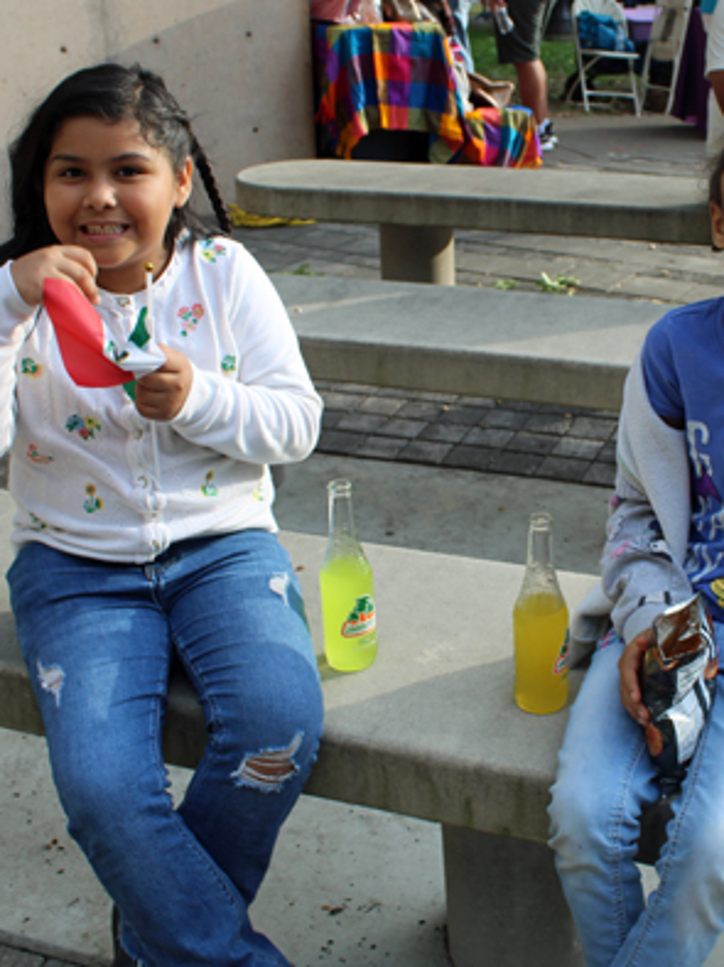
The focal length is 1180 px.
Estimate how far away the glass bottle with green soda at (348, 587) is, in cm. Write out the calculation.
Edges: (339, 479), (352, 672)
Physical size ≈ 32.7 cm
Size in the image = sqrt((352 - 339)^2 + (672 - 479)^2) = 193 px
Depth = focal length * physical size / size in the image = 1180 * 32.7 / 193 = 199.9 cm
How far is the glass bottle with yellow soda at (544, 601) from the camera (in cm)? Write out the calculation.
Edges: (540, 512), (540, 713)
Physical size ≈ 32.0 cm
Size in the image = 713 - 512 = 201 px
Depth = focal length * physical size / size in the image = 1180 * 32.0 / 201 = 187.9 cm
